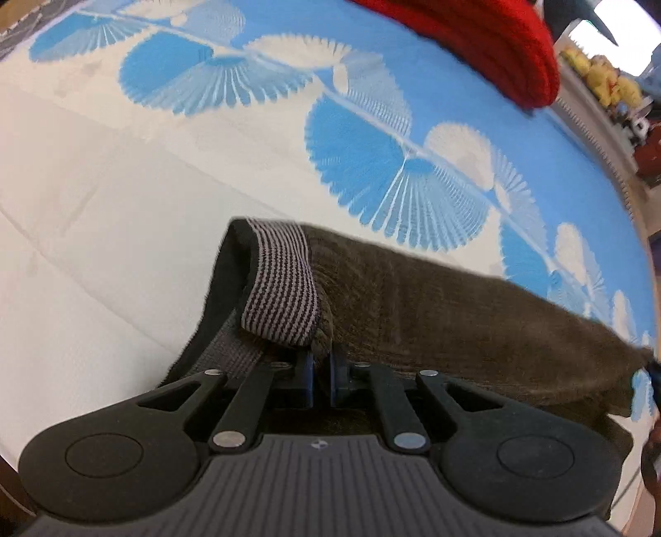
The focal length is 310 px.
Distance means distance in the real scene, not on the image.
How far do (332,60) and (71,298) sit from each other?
1.483 ft

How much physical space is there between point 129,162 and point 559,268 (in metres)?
0.638

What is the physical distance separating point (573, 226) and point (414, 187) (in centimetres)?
45.4

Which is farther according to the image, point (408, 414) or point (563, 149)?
point (563, 149)

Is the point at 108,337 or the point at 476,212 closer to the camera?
the point at 108,337

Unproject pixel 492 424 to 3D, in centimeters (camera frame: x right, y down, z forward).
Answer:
(4.2, 3.6, 6.0)

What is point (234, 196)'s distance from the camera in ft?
0.874

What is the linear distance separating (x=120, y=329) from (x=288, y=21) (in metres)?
0.525

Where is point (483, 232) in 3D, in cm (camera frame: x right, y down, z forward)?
(21.4, -5.9, 36.3)

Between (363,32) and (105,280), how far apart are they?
582mm

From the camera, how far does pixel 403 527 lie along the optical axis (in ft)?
0.118

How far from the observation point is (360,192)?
31.4cm

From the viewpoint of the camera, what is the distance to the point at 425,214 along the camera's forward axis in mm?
335

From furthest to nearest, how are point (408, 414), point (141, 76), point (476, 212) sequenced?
point (476, 212)
point (141, 76)
point (408, 414)

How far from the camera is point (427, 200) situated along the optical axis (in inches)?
13.56

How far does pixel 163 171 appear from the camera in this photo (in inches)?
9.85

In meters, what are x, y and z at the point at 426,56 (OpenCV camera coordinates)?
(0.217, -0.458, 0.484)

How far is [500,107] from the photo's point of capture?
527 millimetres

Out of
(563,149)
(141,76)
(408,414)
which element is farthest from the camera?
(563,149)

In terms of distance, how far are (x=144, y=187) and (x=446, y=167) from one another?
0.368 meters

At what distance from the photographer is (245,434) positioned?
0.062 meters

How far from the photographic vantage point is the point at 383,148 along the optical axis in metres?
0.347

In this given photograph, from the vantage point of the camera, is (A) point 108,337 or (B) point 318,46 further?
(B) point 318,46
